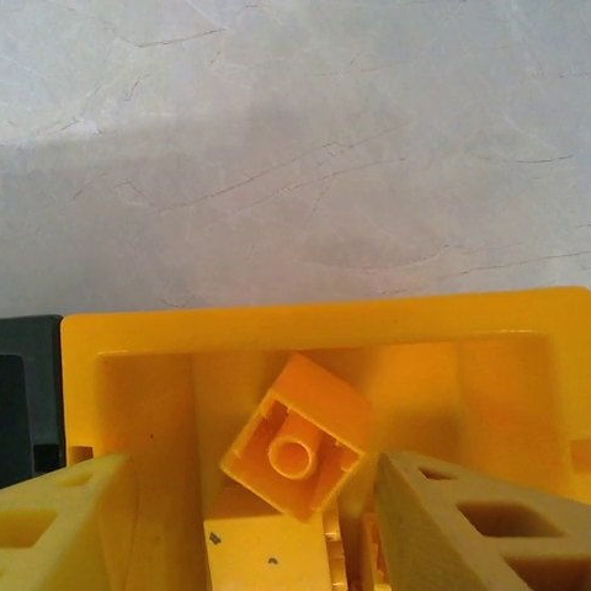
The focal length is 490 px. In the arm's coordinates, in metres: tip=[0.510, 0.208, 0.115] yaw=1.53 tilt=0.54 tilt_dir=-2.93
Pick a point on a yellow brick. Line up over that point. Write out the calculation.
Yellow brick: pixel (296, 434)
Spot straight below the gripper: (280, 425)
Offset right in the picture: about 0.005 m
Offset up in the picture: about -0.003 m
Picture right, in the arm's axes = (cos(yaw), sin(yaw)) = (cos(1.53), sin(1.53)) = (0.041, 0.999)
Picture up, in the arm's axes = (-sin(yaw), cos(yaw)) = (-0.999, 0.041)
Move = offset right * picture right + offset up * picture up = 0.005 * (0.041, 0.999) + (-0.003) * (-0.999, 0.041) = (0.003, 0.005) m
Target = tip + move = (0.510, 0.208) + (0.003, 0.005) = (0.513, 0.213) m
Distance to move = sqrt(0.003^2 + 0.005^2) = 0.006 m
Lined up already (within 0.02 m)? 0.006 < 0.02, so yes
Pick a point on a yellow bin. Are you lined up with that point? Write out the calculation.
Yellow bin: pixel (325, 326)
Spot straight below the gripper: (280, 425)
Offset right in the picture: about 0.014 m
Offset up in the picture: about 0.029 m
Picture right, in the arm's axes = (cos(yaw), sin(yaw)) = (cos(1.53), sin(1.53)) = (0.041, 0.999)
Picture up, in the arm's axes = (-sin(yaw), cos(yaw)) = (-0.999, 0.041)
Move = offset right * picture right + offset up * picture up = 0.014 * (0.041, 0.999) + 0.029 * (-0.999, 0.041) = (-0.028, 0.015) m
Target = tip + move = (0.510, 0.208) + (-0.028, 0.015) = (0.482, 0.223) m
Distance to move = sqrt((-0.028)^2 + 0.015^2) = 0.032 m
Lined up (within 0.02 m)? 0.032 >= 0.02, so no
